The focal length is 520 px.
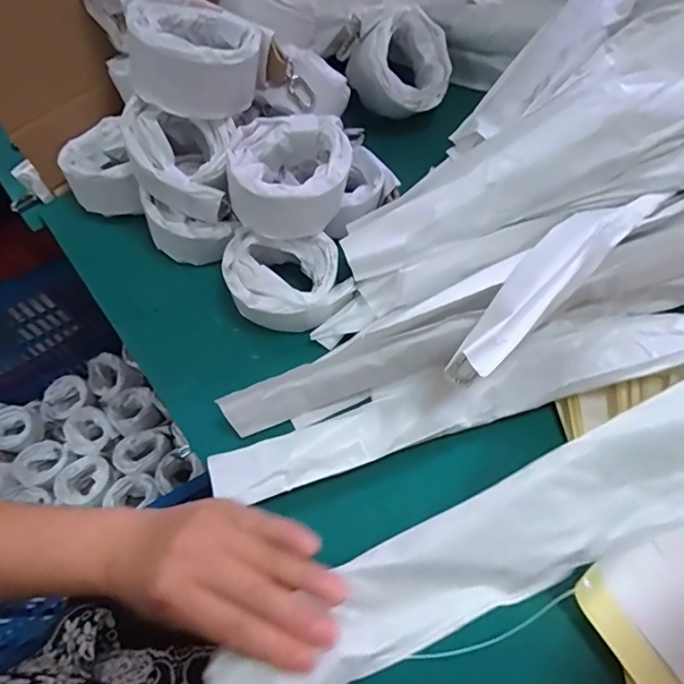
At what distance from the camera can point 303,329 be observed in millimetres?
443

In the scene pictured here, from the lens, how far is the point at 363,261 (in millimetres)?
405

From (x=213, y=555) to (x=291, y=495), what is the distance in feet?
0.383

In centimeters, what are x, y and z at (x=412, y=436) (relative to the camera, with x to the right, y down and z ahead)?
(5.3, 7.1, 38.9)

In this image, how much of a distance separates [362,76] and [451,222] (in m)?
0.227

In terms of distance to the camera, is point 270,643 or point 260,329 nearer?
point 270,643

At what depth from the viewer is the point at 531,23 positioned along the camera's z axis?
1.714 feet

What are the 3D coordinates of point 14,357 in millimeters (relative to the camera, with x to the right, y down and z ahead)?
(-716, 34, 1129)

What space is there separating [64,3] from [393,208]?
34.9 cm

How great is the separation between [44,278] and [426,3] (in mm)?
764

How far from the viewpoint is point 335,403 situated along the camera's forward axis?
1.373 ft

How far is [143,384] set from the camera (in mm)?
1127

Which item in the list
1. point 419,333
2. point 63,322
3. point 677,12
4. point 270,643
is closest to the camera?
point 270,643

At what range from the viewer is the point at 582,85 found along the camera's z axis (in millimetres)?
420

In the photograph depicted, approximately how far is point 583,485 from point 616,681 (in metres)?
0.178

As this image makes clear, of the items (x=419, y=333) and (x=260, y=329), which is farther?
(x=260, y=329)

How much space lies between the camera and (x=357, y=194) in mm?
460

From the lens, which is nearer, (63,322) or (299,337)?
(299,337)

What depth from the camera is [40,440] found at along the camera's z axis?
3.592 feet

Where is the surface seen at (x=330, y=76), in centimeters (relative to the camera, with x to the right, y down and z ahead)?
(-1.0, -24.0, 46.7)

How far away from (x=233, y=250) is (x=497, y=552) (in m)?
0.306

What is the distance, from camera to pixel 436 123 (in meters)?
0.591

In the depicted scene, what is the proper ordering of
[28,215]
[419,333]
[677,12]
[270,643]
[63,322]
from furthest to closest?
1. [63,322]
2. [28,215]
3. [677,12]
4. [419,333]
5. [270,643]
